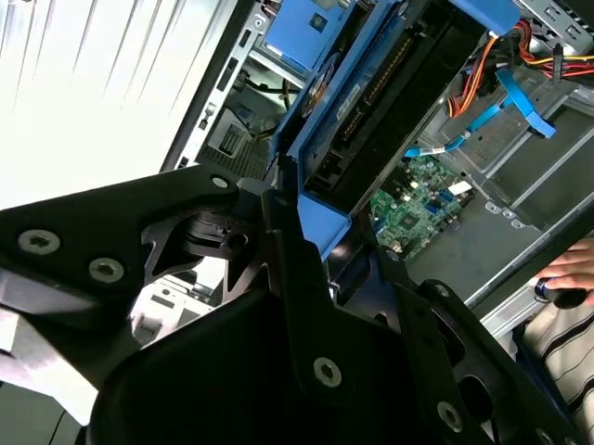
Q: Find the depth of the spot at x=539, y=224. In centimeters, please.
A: Roughly 36.0cm from the viewpoint.
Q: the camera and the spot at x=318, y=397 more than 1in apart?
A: yes
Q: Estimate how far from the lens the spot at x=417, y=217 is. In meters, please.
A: 0.507m or so.
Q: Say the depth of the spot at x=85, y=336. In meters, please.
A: 0.065m from the camera.
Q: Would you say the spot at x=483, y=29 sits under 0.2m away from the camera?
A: yes
